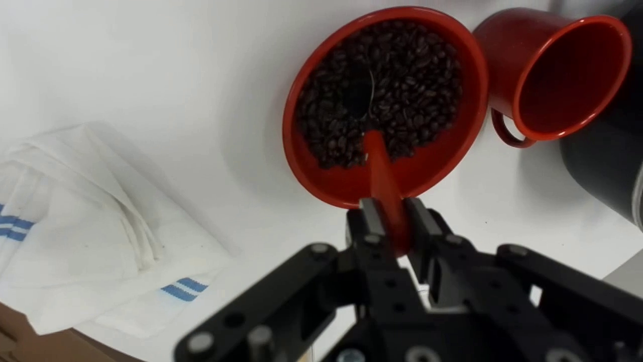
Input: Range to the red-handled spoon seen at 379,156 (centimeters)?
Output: 19.1 cm.
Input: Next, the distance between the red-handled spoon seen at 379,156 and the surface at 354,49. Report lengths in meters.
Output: 0.118 m.
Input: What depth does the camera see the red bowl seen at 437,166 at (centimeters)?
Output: 30.4 cm.
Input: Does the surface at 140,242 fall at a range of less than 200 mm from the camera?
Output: No.
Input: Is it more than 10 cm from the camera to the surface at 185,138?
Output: Yes.
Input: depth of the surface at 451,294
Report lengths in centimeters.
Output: 10.7 cm.
